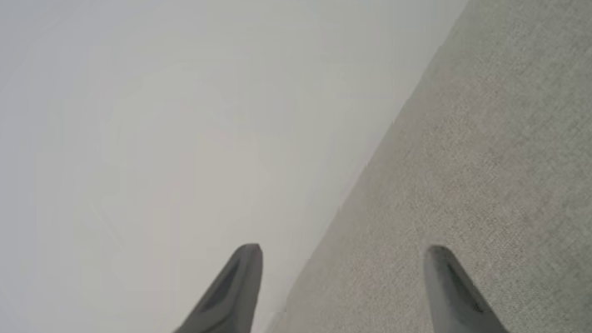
Input: Which one is closer up, the spot at (360, 252) or the spot at (199, 121)?
Output: spot at (360, 252)
Input: How far into the scene is the spot at (147, 329), counting from the camera? Report lengths in cm.
Output: 82.2
Input: The spot at (171, 77) or the spot at (580, 176): which one is nearer the camera?
Output: spot at (580, 176)
Input: Which object, the spot at (143, 264) or the spot at (72, 24), has more distance to the camera?
Output: spot at (143, 264)
Input: Could you work out the distance between the spot at (199, 121) and the spot at (360, 252)? Report lengths in cm.
Output: 35.2
Input: Using depth, how far is the spot at (143, 264) from the spot at (580, 176)? Report lengths in cm.
Output: 70.8
